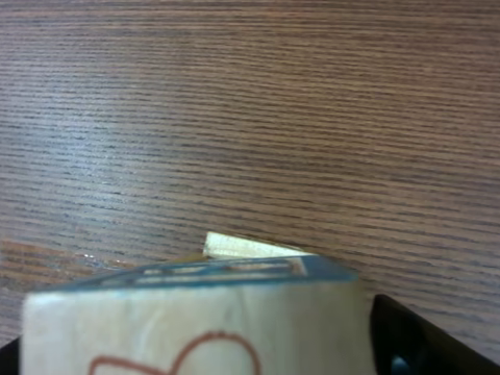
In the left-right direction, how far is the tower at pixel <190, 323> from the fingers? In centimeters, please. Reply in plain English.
Centering the tool tip on the tower at pixel <190, 323> calls for a sideways translation of 0.8 cm left.

